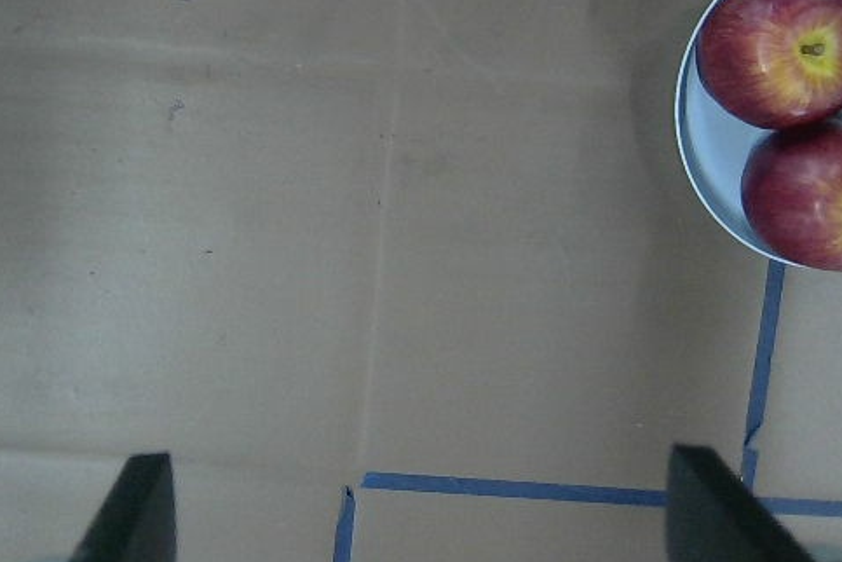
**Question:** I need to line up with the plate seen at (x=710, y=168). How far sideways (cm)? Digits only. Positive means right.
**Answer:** 18.7

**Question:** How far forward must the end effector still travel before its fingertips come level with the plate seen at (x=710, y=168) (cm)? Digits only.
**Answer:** 30.4

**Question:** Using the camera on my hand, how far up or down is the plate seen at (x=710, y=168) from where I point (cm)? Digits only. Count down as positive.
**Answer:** -2.9

